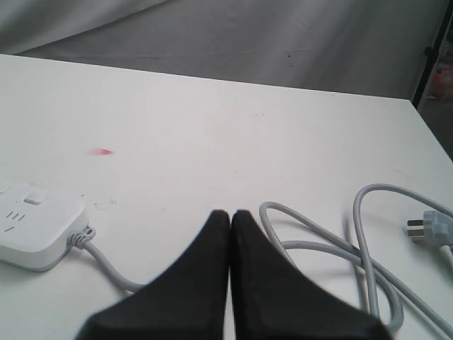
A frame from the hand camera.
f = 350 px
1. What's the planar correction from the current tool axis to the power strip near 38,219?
left: 16.5 cm, then down: 8.8 cm
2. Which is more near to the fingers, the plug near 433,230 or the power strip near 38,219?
the power strip
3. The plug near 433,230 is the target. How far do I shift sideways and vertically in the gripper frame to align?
right: 20.6 cm, then down: 11.8 cm
